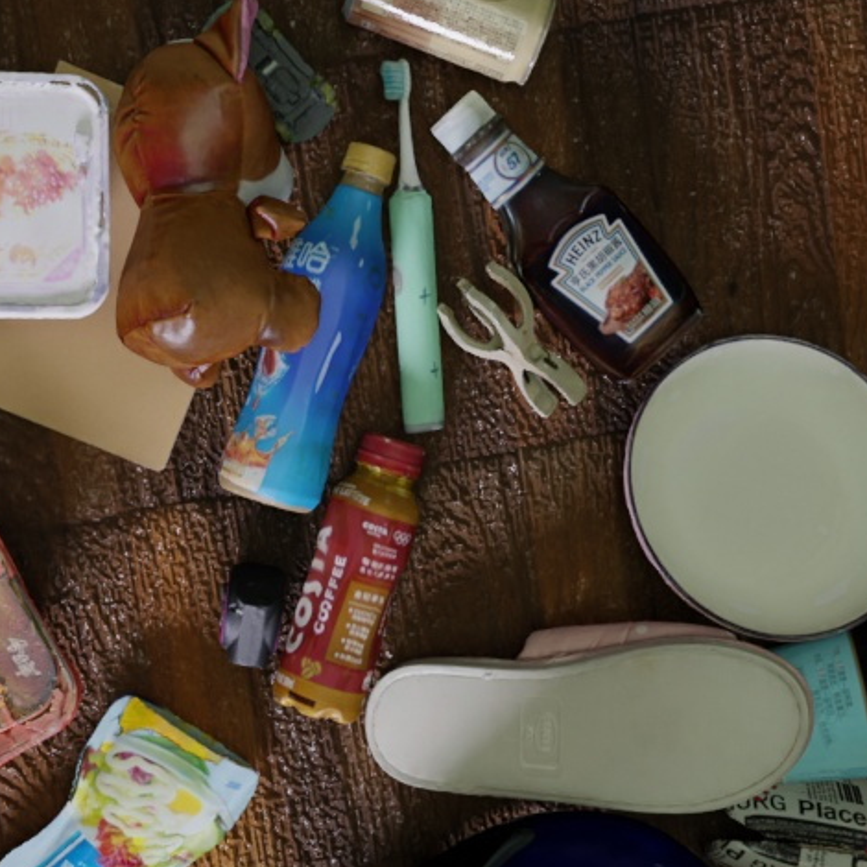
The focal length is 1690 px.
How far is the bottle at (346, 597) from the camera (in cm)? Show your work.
Edges: (391, 436), (311, 717)
Physical size ≈ 17.8 cm
Size in the image = √((391 − 311)² + (717 − 436)²) = 292 px
Distance from the camera = focal length × physical size ÷ size in the image = 1690 × 17.8 ÷ 292 = 103.0 cm
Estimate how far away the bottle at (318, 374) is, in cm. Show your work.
Edges: (373, 146), (264, 505)
Physical size ≈ 22.4 cm
Size in the image = √((373 − 264)² + (505 − 146)²) = 375 px
Distance from the camera = focal length × physical size ÷ size in the image = 1690 × 22.4 ÷ 375 = 100.9 cm
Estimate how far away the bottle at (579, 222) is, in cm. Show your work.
Edges: (453, 106), (664, 352)
Physical size ≈ 19.6 cm
Size in the image = √((664 − 453)² + (352 − 106)²) = 324 px
Distance from the camera = focal length × physical size ÷ size in the image = 1690 × 19.6 ÷ 324 = 102.2 cm
